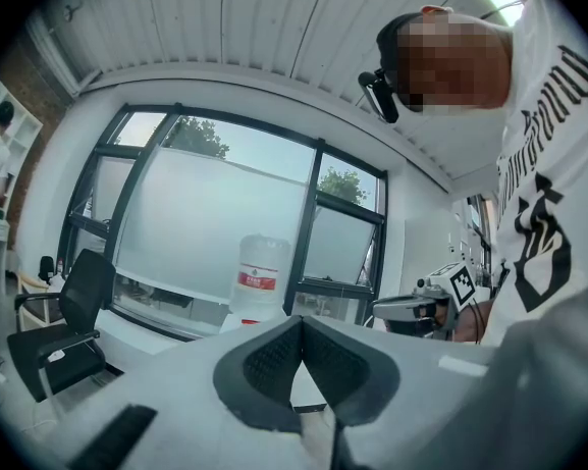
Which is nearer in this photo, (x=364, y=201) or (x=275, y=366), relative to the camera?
(x=275, y=366)

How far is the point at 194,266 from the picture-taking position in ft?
3.82

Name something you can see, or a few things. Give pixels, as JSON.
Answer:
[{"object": "office chair", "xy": [71, 321]}]

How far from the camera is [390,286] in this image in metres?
1.27

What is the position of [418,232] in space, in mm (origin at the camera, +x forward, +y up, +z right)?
(1158, 28, 1128)

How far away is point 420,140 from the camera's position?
135.2 cm

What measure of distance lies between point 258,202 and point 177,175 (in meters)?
0.83

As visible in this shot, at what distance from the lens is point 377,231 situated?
1.58 meters

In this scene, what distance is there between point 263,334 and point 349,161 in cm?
196.5

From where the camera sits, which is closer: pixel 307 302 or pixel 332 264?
pixel 307 302

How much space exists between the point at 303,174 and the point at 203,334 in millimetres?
1782

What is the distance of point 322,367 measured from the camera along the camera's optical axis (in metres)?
0.07

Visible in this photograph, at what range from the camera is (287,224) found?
1.39 m

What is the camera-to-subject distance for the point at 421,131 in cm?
124.0

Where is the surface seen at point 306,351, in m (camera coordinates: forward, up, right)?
(0.091, -0.082, 0.008)

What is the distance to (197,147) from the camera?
4.277ft

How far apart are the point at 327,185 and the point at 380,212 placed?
712mm

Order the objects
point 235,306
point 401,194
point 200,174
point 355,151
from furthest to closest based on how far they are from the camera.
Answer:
point 355,151 > point 401,194 > point 200,174 > point 235,306
